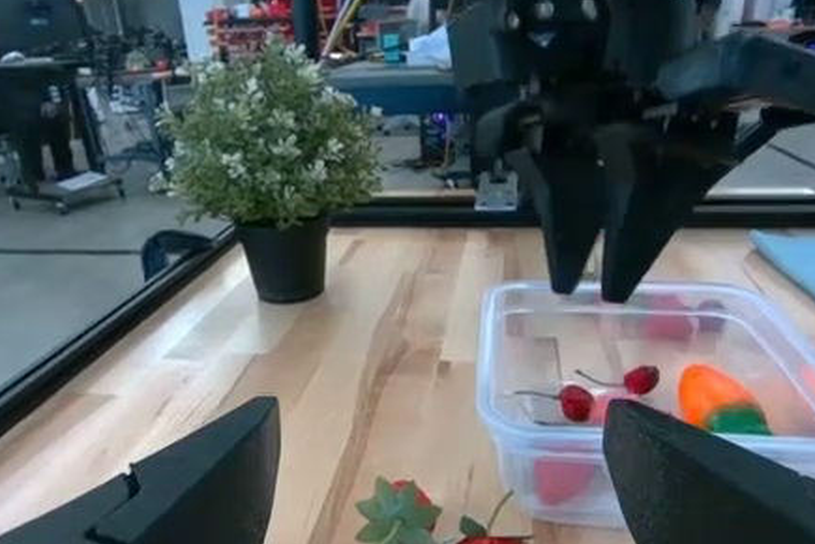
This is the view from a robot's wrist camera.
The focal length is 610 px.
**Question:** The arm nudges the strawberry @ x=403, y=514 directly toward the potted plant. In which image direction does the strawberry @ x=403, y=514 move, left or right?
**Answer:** left

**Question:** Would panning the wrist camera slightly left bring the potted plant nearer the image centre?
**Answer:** yes

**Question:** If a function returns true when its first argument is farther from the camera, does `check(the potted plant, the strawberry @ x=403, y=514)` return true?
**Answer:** yes

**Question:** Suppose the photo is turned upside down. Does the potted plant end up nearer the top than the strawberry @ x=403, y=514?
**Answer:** no

